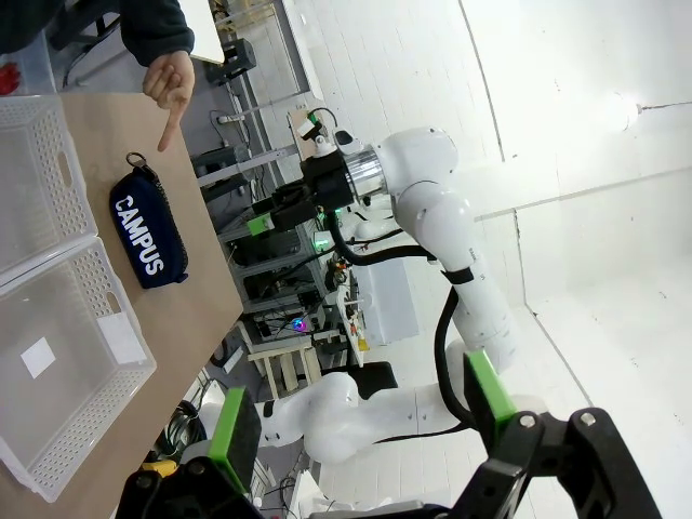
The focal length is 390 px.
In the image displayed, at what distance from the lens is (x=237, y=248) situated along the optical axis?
2573 mm

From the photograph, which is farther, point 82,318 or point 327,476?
point 327,476

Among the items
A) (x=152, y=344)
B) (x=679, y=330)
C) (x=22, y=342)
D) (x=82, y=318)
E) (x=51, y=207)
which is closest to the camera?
(x=22, y=342)

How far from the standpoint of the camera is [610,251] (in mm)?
4110

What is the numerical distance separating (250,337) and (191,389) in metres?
2.017

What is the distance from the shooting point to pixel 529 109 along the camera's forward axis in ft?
12.080

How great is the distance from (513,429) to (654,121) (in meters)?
5.155

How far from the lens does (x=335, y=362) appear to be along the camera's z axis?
302.3 centimetres

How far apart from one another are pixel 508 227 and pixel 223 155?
3.210m

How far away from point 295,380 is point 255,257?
3.577 feet

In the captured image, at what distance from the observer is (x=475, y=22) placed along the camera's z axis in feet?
11.153

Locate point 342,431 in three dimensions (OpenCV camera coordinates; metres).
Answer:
(-0.010, 0.331, 0.737)

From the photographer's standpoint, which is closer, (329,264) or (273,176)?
(329,264)

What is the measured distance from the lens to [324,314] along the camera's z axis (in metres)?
2.706

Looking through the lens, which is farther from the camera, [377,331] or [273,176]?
[273,176]

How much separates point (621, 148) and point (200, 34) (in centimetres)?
447.5

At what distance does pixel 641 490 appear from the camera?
0.201 ft

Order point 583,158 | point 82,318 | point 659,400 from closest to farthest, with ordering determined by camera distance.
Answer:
point 82,318 < point 659,400 < point 583,158

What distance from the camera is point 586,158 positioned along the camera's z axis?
3.757m

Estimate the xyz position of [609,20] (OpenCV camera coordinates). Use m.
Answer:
(2.916, -2.734, 3.026)

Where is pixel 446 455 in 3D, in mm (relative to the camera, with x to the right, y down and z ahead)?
(803, 1544, 2874)

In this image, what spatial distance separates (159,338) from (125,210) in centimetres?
23.9

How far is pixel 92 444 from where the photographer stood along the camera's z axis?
36.1 centimetres
